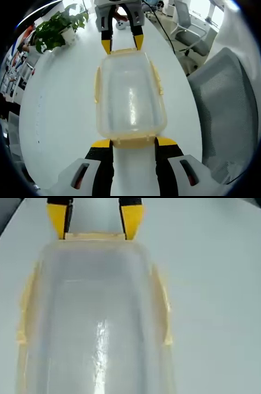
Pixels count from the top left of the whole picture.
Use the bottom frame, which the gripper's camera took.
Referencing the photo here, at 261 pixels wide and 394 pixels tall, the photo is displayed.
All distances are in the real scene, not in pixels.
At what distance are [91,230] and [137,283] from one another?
14.4cm

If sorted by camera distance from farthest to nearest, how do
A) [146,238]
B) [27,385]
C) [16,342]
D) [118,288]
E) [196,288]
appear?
[146,238]
[196,288]
[118,288]
[16,342]
[27,385]

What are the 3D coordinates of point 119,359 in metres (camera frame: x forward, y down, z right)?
(0.189, 0.063, -0.010)

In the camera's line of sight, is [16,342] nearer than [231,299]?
Yes

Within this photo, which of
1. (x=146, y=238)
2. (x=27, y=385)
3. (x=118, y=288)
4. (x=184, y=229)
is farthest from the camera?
(x=184, y=229)

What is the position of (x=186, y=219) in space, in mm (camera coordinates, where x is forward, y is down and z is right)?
(404, -175, 129)

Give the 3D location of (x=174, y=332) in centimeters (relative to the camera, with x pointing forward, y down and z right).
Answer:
(22.8, 4.1, 5.4)

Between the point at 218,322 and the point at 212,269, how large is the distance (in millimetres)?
101

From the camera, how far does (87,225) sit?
1.077ft

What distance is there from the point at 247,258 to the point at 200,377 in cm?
30.5

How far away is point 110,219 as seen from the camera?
1.144ft

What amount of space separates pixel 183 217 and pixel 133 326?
1.010 feet

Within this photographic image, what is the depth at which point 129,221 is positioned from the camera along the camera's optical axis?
7.44 inches

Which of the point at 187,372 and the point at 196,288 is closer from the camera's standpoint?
the point at 187,372

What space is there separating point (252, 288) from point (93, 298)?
0.933 ft

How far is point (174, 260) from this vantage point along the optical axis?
1.001 feet

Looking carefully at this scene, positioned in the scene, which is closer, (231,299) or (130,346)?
(130,346)

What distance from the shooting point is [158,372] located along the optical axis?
7.59 inches

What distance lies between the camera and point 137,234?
33.0 centimetres

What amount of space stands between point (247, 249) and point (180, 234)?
182mm

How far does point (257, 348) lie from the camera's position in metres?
0.240

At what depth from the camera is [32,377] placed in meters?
0.158

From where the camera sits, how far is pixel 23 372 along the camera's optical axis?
0.164 metres
